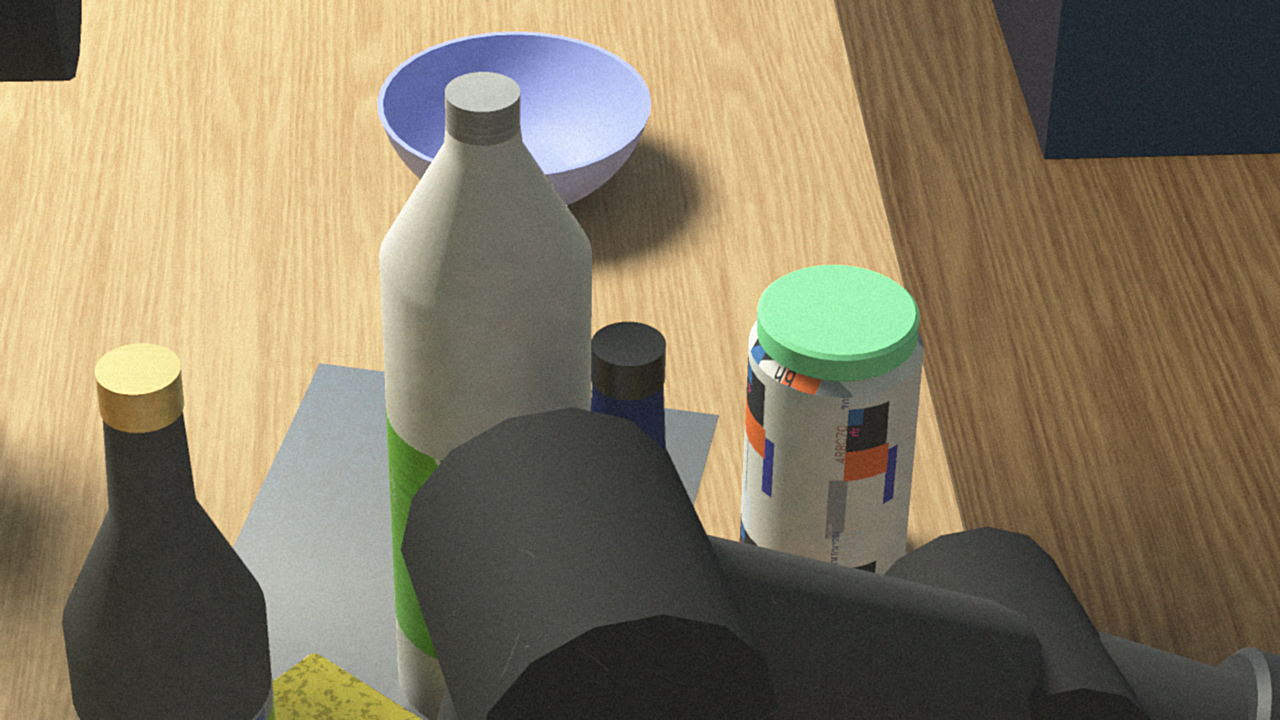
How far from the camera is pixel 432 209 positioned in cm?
118.6

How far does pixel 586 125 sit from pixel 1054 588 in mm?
843

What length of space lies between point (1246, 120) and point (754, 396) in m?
2.218

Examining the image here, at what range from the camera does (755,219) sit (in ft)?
5.443

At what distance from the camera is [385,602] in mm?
1394

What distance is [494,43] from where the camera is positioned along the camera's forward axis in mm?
1715

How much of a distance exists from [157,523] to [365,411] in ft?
1.482

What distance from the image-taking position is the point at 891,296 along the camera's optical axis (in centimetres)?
134.2

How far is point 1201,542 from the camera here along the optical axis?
2909mm

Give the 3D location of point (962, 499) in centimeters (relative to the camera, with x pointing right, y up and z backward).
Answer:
(32.3, -14.0, -295.6)

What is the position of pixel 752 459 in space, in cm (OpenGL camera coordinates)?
(5.2, -4.6, -136.6)

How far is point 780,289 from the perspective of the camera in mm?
1345

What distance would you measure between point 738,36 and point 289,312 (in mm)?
386

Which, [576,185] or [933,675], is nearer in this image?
[933,675]

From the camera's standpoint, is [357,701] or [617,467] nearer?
[617,467]

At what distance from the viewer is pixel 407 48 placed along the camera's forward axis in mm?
1803

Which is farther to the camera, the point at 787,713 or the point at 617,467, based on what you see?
the point at 787,713
